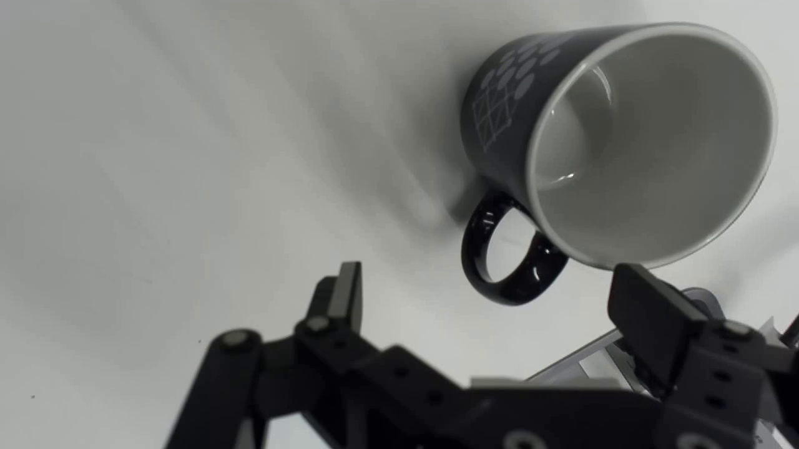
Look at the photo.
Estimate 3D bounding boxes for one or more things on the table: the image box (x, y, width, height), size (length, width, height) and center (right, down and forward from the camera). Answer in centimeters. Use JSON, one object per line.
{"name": "black and white mug", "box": [460, 23, 317, 282], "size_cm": [12.6, 9.8, 9.2], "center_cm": [8.3, -1.8, 20.6]}

